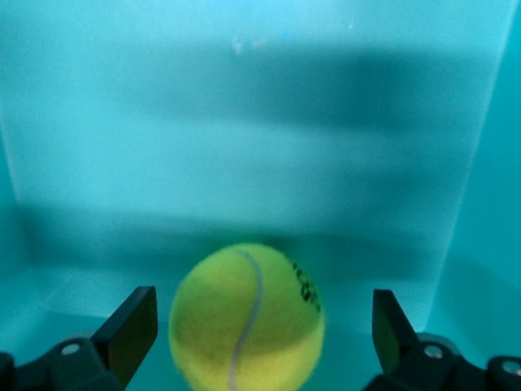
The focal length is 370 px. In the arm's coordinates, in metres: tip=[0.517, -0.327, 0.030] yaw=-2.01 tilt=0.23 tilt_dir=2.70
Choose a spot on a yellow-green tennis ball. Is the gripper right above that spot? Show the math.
Yellow-green tennis ball: pixel (246, 319)
Going straight down, the gripper lands at: (268, 298)
Gap right in the image ≈ -0.007 m
Gap up in the image ≈ 0.007 m (as if seen from straight overhead; perspective puts the point's pixel below the landing spot)
Image right, in the arm's axes = (cos(yaw), sin(yaw)) = (cos(-2.01), sin(-2.01)) = (-0.425, -0.905)
Image up, in the arm's axes = (-sin(yaw), cos(yaw)) = (0.905, -0.425)
Move = gap right × image right + gap up × image up = -0.007 × (-0.425, -0.905) + 0.007 × (0.905, -0.425) = (0.009, 0.003) m
Target = tip + move = (0.517, -0.327) + (0.009, 0.003) = (0.526, -0.324) m
Length of the move = √(0.009² + 0.003²) = 0.009 m
Lined up (within 0.02 m)? 0.009 < 0.02, so yes
